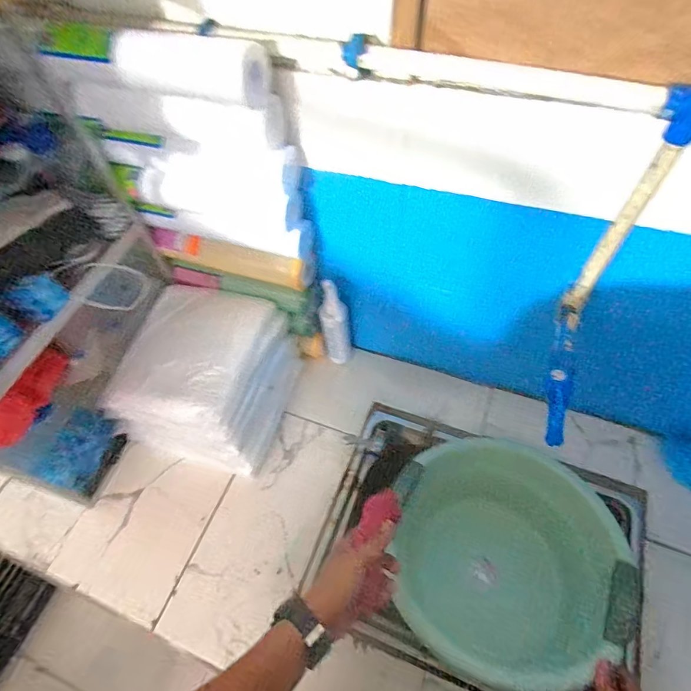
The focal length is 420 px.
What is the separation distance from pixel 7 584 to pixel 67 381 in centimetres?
117.5

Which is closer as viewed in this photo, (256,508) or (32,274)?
(32,274)

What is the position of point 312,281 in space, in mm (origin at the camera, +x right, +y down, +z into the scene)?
(-57, -113, 744)

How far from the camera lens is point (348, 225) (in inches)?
26.58

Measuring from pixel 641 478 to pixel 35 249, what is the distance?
105.2 centimetres

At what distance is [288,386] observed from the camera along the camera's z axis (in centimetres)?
83.7

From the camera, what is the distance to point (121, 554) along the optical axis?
0.738 m

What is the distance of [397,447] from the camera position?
2.611 feet

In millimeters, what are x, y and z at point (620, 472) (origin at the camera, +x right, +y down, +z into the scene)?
(516, 238, 795)

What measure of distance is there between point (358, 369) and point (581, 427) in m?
0.454

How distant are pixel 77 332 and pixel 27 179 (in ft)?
0.767

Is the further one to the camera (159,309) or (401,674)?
(159,309)

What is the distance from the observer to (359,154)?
0.578 metres

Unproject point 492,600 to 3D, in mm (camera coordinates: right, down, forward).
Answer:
(224, 390, 646)

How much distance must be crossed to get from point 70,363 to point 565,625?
0.847 meters

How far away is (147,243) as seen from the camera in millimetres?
734

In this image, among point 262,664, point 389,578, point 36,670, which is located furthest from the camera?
point 36,670

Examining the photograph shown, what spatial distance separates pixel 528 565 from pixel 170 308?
746 mm

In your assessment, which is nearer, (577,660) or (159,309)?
(577,660)

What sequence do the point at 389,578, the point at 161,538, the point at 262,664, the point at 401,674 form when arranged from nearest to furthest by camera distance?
the point at 262,664
the point at 389,578
the point at 401,674
the point at 161,538

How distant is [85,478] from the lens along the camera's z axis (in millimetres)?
781

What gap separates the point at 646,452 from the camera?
77.2cm

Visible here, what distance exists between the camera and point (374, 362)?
2.970 ft
